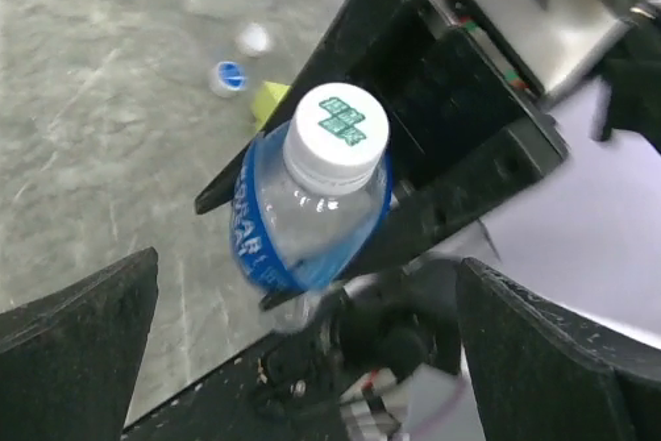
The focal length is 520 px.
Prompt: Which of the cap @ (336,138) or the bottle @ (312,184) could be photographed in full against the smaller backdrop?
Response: the cap

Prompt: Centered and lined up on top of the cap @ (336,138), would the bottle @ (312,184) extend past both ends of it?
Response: yes

